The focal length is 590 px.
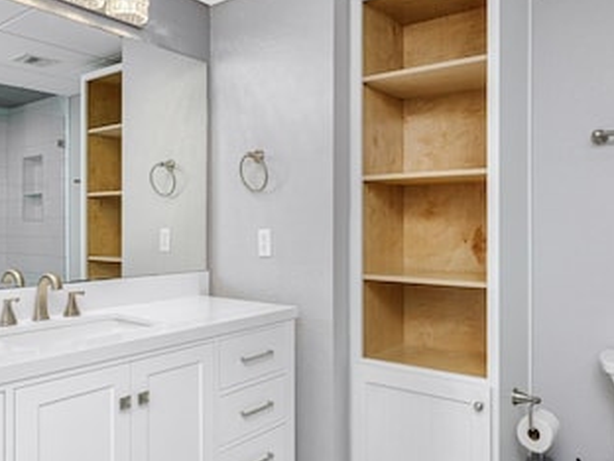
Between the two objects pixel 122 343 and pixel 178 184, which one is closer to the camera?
pixel 122 343

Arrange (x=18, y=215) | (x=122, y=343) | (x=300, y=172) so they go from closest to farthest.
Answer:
1. (x=122, y=343)
2. (x=18, y=215)
3. (x=300, y=172)

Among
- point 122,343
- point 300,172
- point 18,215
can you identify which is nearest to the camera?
point 122,343

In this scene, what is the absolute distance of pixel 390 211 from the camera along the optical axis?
252 cm

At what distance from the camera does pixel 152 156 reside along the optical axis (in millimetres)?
2410

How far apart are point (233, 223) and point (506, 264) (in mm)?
1154

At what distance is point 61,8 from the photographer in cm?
214

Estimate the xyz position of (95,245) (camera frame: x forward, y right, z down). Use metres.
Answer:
(2.20, -0.78, 0.06)

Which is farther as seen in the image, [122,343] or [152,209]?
[152,209]

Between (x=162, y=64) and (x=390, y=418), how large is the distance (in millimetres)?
1664

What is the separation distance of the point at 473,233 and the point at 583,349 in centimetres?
62

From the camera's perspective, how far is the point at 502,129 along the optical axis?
2.02 m

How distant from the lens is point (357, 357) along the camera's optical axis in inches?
90.1

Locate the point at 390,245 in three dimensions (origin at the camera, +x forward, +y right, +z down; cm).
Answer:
(250, 36, 7)

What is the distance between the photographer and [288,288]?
93.3 inches

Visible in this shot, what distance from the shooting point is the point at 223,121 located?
8.61 feet

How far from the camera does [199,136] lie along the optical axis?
8.60 feet

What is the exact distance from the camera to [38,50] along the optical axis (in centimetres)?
209

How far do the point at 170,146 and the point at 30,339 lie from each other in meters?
0.99

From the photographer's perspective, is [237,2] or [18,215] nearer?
[18,215]

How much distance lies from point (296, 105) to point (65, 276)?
1.07 meters

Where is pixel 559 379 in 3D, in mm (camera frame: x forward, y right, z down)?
(2156, 957, 565)

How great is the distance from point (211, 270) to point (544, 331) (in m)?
1.42
